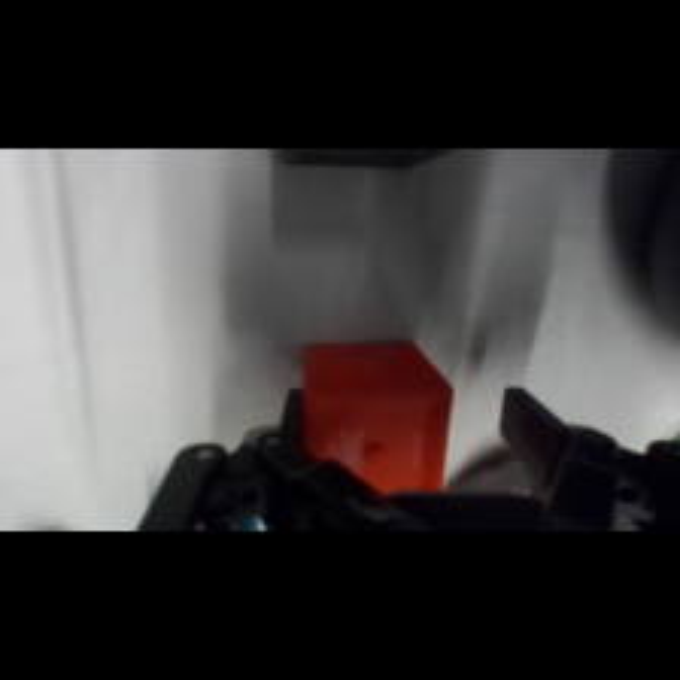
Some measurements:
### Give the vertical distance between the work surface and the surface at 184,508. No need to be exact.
10 centimeters

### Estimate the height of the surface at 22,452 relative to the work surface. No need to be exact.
0 centimeters

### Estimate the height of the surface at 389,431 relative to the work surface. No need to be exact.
6 centimeters

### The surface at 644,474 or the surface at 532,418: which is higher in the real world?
the surface at 644,474

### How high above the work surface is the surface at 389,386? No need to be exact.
5 centimeters

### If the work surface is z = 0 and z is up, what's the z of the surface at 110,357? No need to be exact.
0 centimeters

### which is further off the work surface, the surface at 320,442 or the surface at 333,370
the surface at 320,442

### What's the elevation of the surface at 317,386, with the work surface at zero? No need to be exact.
5 centimeters

